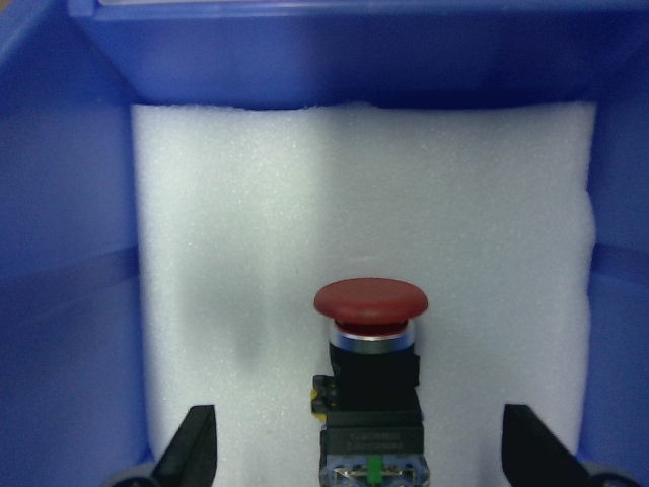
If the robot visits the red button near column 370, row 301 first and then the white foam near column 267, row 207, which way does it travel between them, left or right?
Left

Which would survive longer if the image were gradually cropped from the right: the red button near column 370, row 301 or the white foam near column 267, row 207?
The white foam

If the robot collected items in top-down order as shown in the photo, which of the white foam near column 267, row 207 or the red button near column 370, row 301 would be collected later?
The red button

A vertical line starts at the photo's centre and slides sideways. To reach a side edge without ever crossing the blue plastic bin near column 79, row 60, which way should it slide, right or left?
Right

